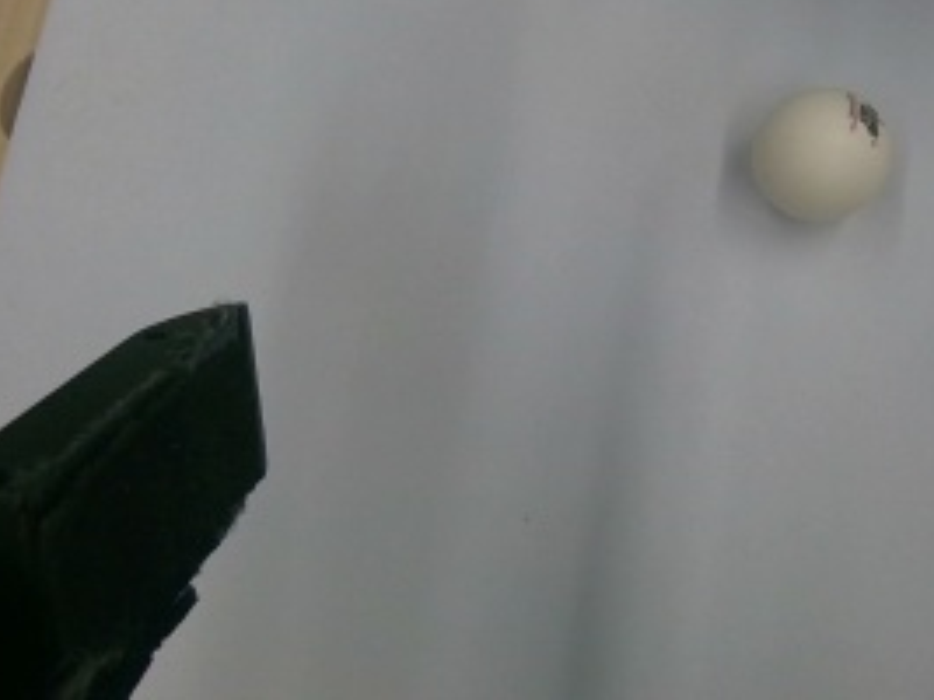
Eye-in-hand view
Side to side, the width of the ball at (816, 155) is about 0.040 m.
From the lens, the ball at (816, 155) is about 0.218 m away.
